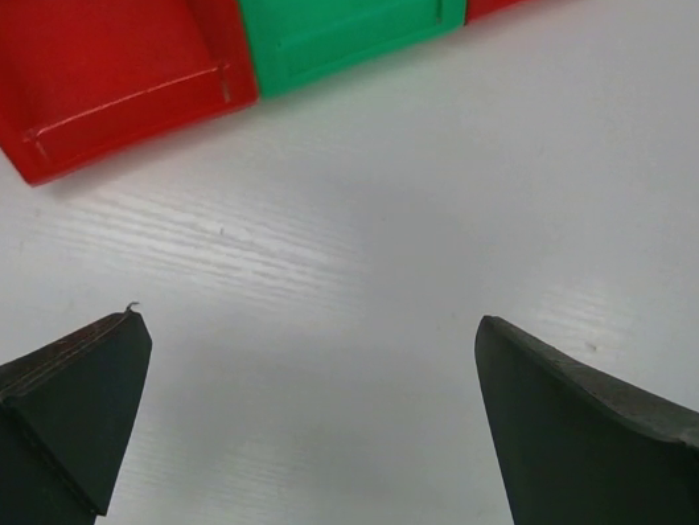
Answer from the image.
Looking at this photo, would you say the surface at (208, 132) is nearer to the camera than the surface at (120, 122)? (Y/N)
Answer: N
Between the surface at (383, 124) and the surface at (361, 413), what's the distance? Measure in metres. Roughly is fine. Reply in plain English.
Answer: Straight-line distance, the surface at (383, 124) to the surface at (361, 413): 0.16 m.
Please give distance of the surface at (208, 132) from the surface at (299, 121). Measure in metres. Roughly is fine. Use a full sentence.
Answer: A string stretched from the surface at (208, 132) to the surface at (299, 121) would measure 0.05 m.
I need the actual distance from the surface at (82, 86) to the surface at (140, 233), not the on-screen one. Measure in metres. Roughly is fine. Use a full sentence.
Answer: From the surface at (82, 86) to the surface at (140, 233) it is 0.08 m.
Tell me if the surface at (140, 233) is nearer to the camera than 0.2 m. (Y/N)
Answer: N
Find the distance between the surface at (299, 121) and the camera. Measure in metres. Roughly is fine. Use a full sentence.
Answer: The distance from the camera to the surface at (299, 121) is 0.32 m.
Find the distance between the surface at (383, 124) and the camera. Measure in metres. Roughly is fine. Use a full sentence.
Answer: The surface at (383, 124) appears at a camera distance of 0.33 m.
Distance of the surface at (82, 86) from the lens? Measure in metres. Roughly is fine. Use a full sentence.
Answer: The photo places the surface at (82, 86) at a depth of 0.29 m.
